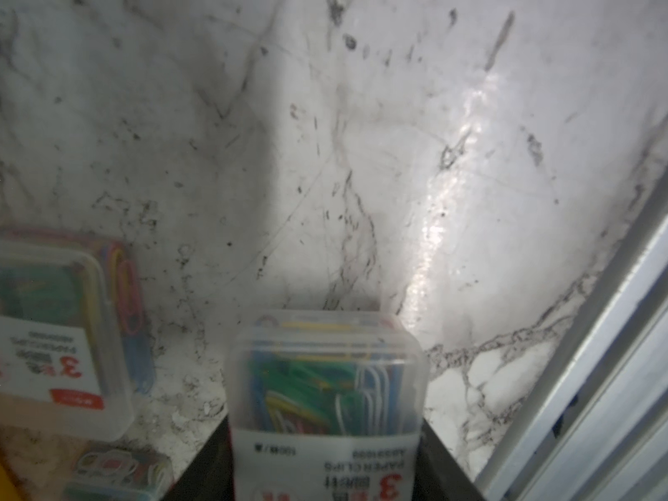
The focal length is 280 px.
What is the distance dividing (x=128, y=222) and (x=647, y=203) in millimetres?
157

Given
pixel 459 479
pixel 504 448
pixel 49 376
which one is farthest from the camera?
pixel 504 448

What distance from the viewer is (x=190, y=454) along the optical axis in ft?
0.218

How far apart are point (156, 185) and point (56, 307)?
44mm

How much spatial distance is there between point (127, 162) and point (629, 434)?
0.690 feet

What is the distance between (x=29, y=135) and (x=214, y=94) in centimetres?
5.7

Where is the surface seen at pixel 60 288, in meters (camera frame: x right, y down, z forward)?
(-0.079, 0.010, 0.076)

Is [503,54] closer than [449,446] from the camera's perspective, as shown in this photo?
Yes

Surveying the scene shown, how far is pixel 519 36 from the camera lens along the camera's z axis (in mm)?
71

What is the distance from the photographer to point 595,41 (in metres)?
0.072

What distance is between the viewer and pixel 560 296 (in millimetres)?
98

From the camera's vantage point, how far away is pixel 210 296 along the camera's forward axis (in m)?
0.098

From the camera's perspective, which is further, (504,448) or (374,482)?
(504,448)

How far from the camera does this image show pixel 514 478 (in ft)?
0.433

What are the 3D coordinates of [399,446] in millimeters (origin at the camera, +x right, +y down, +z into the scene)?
(16, 45, 69)

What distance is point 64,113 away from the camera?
0.248 ft

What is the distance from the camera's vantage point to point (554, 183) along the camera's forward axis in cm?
8.4
